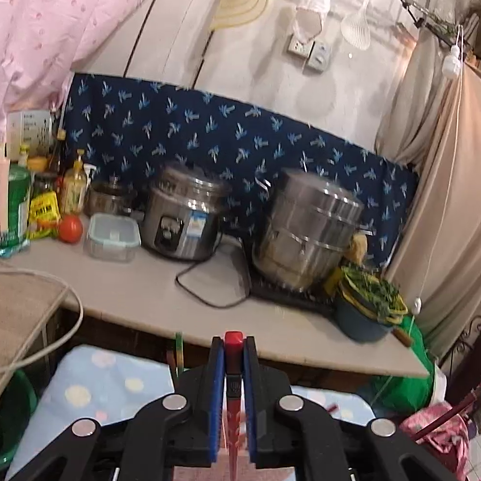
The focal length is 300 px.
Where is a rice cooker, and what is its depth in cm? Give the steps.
Pixel: (180, 217)
Edge pixels: (173, 259), (194, 170)
Span in the image = √((194 − 173)² + (259 − 170)²) = 91 px
Real span ≈ 26.3 cm
Depth = focal length × real span ÷ span in the image = 300 × 26.3 ÷ 91 = 86.7 cm
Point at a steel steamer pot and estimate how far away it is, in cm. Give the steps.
Pixel: (306, 234)
Edge pixels: (286, 288), (327, 178)
Span in the image = √((327 − 286)² + (288 − 178)²) = 117 px
Real span ≈ 32.9 cm
Depth = focal length × real span ÷ span in the image = 300 × 32.9 ÷ 117 = 84.4 cm
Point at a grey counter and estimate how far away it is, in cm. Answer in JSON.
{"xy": [156, 282], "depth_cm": 74.3}
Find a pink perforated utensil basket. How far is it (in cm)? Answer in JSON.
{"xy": [204, 480], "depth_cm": 32.2}
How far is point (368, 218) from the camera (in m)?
1.086
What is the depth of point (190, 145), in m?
0.989
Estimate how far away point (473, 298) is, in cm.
102.8
